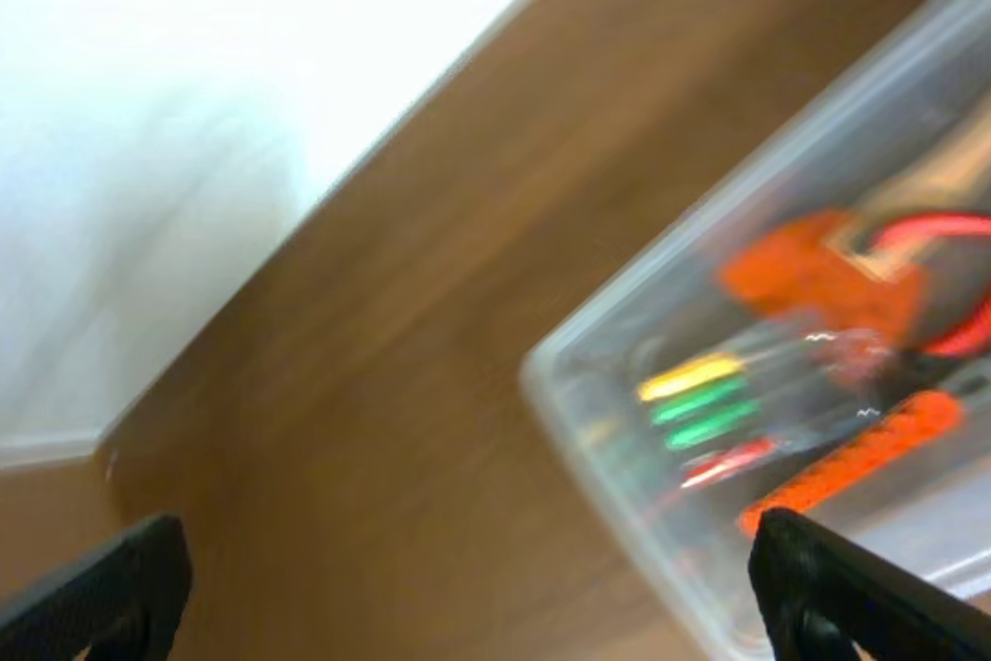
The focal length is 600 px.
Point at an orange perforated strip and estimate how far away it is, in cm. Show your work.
Pixel: (927, 414)
Edges: (740, 527), (956, 398)
Size in pixels = √((956 − 740)² + (527 − 398)²) = 252 px
True size ≈ 13.4 cm
Distance = focal length × true size ÷ size in pixels = 600 × 13.4 ÷ 252 = 31.9 cm
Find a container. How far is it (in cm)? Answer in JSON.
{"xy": [957, 513], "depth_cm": 31.4}
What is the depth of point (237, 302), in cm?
63.4
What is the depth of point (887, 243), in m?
0.321
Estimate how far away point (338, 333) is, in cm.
55.4
